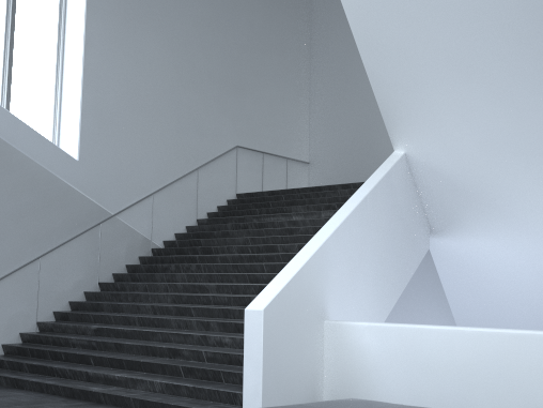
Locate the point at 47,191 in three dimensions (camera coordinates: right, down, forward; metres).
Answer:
(-3.92, -0.23, 16.72)

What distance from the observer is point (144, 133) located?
19.0 meters

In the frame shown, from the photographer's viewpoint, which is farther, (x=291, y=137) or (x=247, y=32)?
(x=291, y=137)

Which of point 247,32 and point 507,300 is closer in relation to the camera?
point 507,300

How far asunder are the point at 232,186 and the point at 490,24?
35.2ft

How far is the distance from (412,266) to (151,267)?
501 cm

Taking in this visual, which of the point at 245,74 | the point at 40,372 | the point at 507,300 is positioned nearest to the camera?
the point at 40,372

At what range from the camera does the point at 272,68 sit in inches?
917

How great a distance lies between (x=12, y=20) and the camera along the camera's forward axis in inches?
659

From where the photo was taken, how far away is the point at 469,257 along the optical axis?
16952mm

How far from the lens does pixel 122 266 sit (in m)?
18.4

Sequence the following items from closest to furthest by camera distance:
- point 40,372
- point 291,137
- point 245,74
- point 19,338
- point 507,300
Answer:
point 40,372 < point 19,338 < point 507,300 < point 245,74 < point 291,137

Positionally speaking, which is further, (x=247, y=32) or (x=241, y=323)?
(x=247, y=32)

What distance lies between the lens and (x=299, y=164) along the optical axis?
24312 mm

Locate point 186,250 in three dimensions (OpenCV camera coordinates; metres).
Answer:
(-1.62, 0.87, 18.27)

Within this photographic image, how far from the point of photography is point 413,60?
44.0ft

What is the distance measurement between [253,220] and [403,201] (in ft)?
14.7

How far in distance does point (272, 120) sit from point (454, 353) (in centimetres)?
1351

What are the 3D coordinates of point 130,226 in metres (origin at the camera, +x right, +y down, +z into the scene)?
(-2.73, 0.43, 18.61)

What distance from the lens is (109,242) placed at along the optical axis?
18074mm

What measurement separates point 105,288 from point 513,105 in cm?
855

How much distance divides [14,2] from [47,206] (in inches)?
145

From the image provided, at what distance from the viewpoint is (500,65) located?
12.2m
